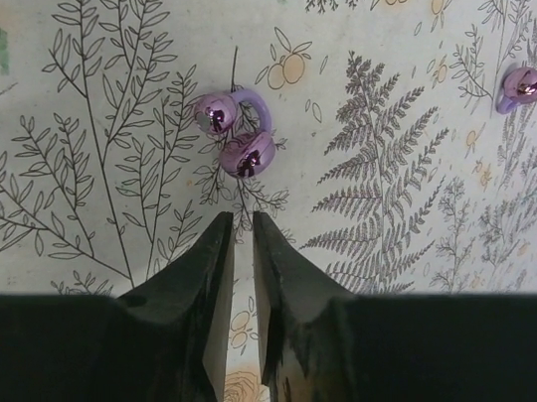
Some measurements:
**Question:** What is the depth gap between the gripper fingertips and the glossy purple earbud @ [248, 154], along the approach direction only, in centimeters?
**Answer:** around 1.1 centimeters

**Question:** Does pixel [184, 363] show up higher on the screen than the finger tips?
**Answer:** no

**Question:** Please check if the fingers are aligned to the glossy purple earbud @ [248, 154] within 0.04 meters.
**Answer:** yes

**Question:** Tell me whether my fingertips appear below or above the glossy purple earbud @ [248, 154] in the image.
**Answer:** below

